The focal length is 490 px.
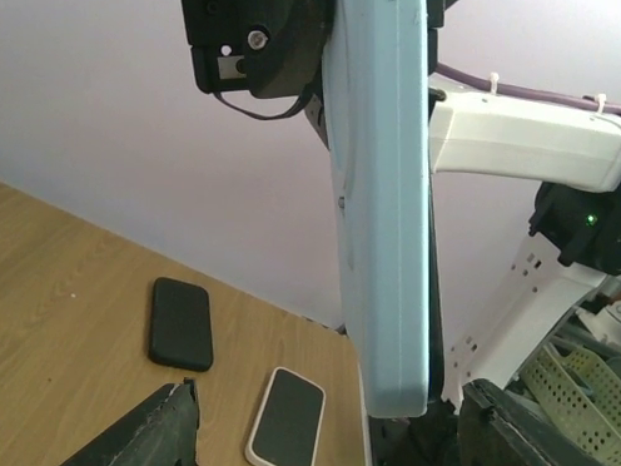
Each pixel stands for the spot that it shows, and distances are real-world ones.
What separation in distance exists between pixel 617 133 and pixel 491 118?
0.108m

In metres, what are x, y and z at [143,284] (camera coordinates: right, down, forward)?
(-0.223, 0.070, 0.661)

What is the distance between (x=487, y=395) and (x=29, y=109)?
2.599ft

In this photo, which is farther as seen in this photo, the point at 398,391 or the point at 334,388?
the point at 334,388

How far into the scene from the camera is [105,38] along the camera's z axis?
0.669 meters

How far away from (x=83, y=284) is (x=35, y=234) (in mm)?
103

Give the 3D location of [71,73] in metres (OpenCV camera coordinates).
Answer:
(-0.333, -0.223, 0.689)

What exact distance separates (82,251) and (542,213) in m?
0.560

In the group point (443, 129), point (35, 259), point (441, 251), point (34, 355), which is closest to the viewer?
point (443, 129)

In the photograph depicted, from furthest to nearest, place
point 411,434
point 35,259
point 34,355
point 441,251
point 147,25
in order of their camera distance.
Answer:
point 441,251, point 147,25, point 35,259, point 411,434, point 34,355

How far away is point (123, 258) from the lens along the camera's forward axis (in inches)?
27.03

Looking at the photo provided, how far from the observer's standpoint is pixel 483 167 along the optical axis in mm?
336

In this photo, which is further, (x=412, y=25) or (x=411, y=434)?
(x=411, y=434)

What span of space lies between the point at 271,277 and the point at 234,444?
33.6 centimetres

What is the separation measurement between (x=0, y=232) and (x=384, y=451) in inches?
21.49

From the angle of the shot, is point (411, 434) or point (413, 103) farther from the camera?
point (411, 434)

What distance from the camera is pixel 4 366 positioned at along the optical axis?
465mm

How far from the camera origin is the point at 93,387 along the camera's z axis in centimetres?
49.0

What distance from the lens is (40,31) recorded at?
0.668 metres

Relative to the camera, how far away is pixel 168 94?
69.8 cm

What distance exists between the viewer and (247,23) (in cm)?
17.4

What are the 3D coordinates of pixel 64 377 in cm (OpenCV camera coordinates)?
(-24.2, 14.2, 48.5)

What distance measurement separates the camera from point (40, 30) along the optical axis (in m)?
0.667
